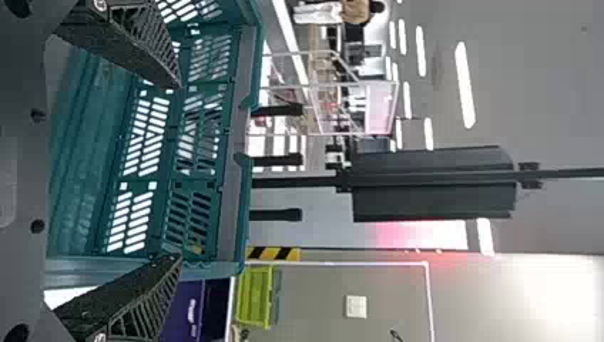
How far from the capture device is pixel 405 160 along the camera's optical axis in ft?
4.747

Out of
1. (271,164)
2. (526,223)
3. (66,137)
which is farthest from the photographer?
(526,223)

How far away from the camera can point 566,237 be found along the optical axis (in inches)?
87.27

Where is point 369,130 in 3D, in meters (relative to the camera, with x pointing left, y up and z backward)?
(-0.493, 0.307, -2.425)

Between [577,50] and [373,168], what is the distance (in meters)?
2.112

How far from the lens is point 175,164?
0.494 m

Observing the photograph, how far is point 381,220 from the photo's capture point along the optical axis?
147.4 centimetres

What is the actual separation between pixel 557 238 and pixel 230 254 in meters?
2.763

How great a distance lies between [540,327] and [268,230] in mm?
1726

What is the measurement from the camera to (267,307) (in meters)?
1.754

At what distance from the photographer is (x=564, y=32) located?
2454 millimetres

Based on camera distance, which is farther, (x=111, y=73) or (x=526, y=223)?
(x=526, y=223)

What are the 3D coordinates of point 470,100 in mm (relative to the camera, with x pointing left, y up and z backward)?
(-2169, 914, -4063)

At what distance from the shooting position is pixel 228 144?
1.591 ft

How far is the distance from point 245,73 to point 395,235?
1805 mm

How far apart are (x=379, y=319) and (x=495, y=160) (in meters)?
1.164

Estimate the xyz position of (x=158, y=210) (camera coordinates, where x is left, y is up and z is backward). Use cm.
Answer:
(22.7, -6.2, -47.3)

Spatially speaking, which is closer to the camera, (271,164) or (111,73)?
(111,73)

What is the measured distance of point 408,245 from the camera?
2035mm

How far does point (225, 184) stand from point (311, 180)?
0.969 metres

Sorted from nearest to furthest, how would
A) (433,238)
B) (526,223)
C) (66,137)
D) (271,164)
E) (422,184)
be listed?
1. (66,137)
2. (422,184)
3. (271,164)
4. (433,238)
5. (526,223)

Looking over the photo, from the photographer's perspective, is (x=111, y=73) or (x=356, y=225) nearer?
(x=111, y=73)

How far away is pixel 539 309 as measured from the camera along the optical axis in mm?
1752
